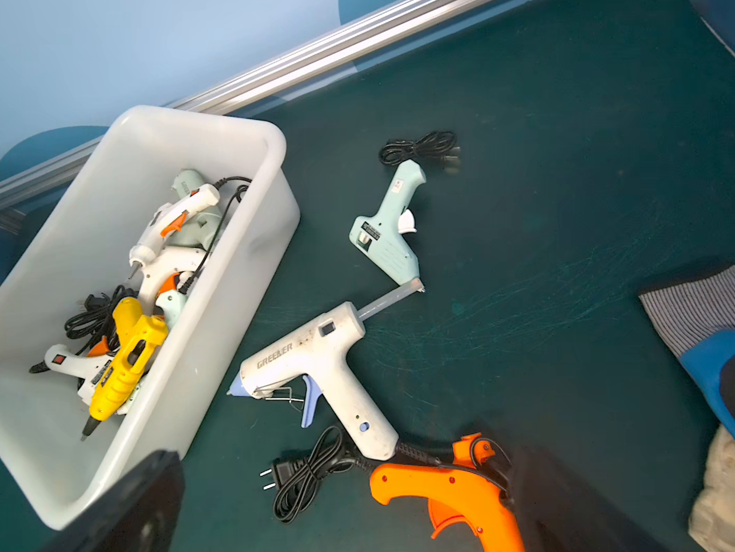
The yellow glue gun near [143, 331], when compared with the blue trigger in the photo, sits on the left.
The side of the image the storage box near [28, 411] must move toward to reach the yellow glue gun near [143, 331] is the right.
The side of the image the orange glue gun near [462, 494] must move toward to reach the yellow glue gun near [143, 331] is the left.
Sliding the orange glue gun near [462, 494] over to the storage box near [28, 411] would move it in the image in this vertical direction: up.
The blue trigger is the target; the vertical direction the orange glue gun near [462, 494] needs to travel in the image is up.
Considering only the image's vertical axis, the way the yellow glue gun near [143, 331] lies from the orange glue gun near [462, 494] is up.
